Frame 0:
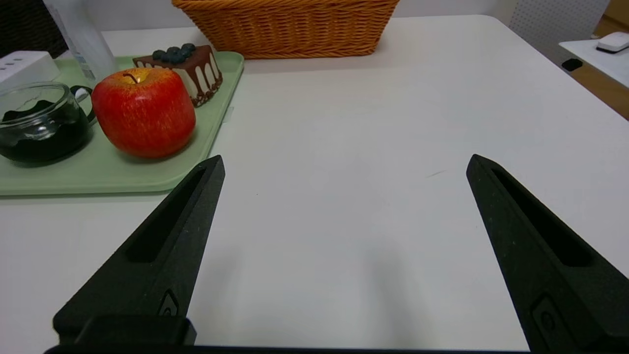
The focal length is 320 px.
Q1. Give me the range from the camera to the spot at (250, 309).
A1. 0.183 meters

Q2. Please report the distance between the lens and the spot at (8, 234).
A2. 0.232 meters

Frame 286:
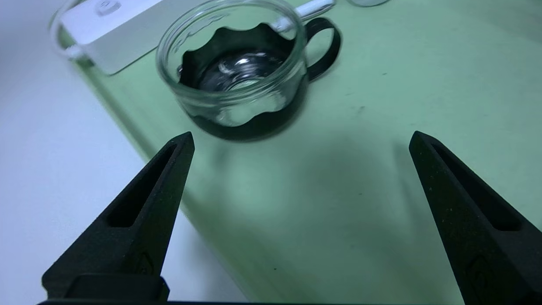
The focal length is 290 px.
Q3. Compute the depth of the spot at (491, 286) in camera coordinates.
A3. 0.073 meters

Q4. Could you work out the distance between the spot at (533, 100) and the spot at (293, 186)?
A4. 0.150 meters

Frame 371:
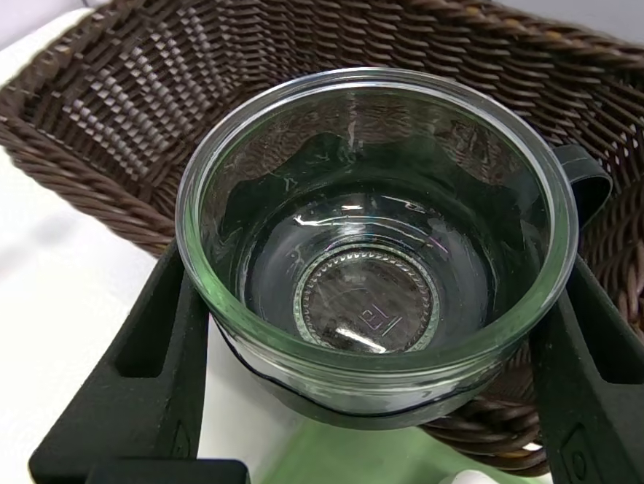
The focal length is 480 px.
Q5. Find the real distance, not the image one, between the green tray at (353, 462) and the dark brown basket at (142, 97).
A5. 0.240 meters

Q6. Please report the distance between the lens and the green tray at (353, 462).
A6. 0.218 meters

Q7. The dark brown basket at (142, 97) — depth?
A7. 0.292 meters

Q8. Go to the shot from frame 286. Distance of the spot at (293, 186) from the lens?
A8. 0.154 meters

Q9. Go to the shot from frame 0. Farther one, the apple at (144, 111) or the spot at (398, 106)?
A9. The spot at (398, 106)

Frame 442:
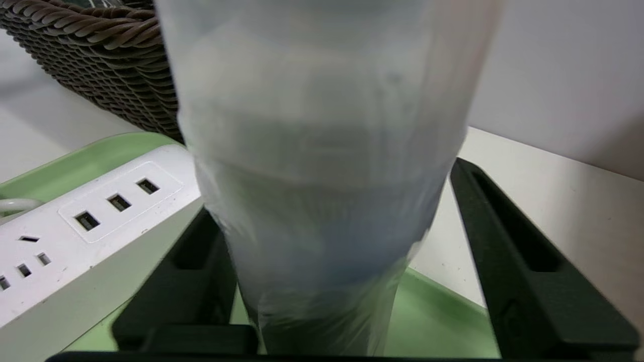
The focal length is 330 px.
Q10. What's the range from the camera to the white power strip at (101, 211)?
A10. 0.145 meters

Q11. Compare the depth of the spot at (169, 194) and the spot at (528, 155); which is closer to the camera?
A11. The spot at (169, 194)

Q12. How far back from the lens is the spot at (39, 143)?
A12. 0.252 meters

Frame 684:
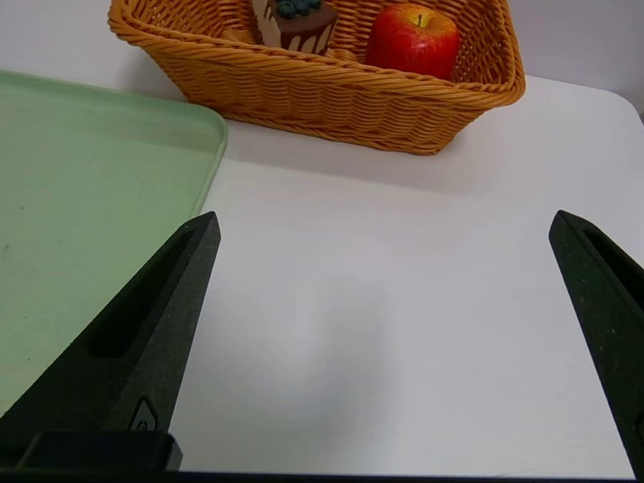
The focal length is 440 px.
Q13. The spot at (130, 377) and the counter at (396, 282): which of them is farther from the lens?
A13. The counter at (396, 282)

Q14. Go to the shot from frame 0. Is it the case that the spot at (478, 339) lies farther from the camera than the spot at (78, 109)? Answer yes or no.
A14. No

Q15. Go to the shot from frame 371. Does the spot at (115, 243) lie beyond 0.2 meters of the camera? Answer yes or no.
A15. Yes

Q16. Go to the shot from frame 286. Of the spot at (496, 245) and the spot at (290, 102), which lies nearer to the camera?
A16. The spot at (496, 245)

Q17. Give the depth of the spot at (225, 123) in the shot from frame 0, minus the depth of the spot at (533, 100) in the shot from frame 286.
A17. 0.172 meters

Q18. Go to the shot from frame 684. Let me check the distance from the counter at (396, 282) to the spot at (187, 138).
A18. 0.202 meters

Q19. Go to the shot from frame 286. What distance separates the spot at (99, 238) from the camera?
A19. 0.074 meters

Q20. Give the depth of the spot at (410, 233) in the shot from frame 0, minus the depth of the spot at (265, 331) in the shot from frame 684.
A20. -0.047 meters

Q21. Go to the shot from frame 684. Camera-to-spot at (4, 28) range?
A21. 0.426 meters

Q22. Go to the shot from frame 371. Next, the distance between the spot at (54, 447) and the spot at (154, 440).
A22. 0.014 meters

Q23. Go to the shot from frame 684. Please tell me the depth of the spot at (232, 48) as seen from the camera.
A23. 0.290 meters

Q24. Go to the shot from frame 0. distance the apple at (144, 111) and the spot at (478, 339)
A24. 0.271 meters

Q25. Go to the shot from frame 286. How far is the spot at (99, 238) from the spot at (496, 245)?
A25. 0.103 meters

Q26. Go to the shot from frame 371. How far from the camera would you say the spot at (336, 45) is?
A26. 0.309 meters

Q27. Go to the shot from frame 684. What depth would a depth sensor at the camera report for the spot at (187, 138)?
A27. 0.356 meters

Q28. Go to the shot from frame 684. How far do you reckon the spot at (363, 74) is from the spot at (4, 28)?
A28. 0.364 meters

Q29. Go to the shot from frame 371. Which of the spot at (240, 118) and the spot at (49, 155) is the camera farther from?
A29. The spot at (49, 155)

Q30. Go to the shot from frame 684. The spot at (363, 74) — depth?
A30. 0.289 meters

